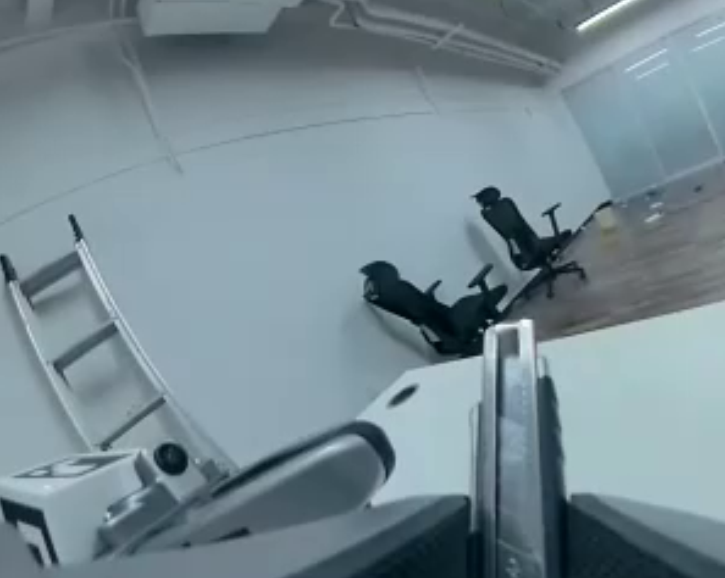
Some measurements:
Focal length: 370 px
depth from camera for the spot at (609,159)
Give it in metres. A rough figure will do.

Roughly 4.62 m from the viewpoint.

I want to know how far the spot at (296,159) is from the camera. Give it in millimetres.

Looks like 2654 mm.

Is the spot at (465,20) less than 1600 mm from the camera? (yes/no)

No.

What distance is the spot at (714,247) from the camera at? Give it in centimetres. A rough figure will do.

Approximately 178 cm.

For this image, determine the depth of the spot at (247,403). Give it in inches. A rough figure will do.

About 78 in.

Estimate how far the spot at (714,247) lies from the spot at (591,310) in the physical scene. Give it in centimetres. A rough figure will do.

Roughly 106 cm in a straight line.

